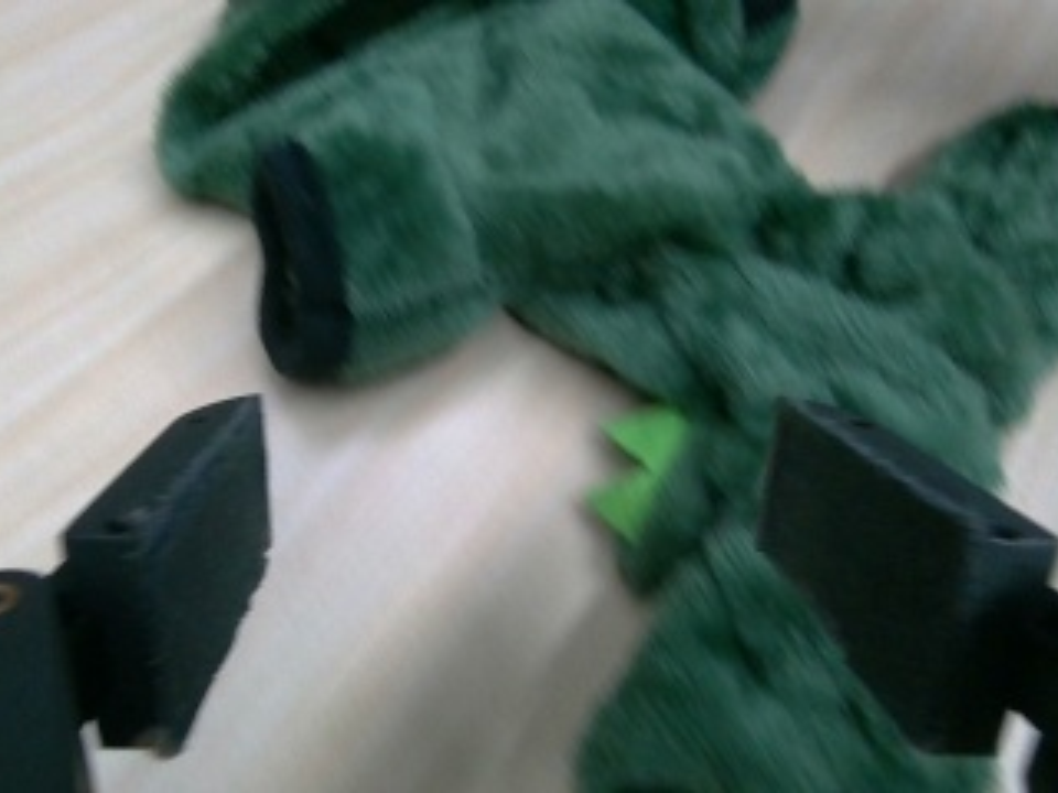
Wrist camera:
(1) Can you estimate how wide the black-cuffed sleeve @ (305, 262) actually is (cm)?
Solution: Roughly 4.5 centimetres
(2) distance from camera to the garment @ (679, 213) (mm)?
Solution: Roughly 161 millimetres
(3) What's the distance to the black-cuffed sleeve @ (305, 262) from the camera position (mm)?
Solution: Roughly 144 millimetres
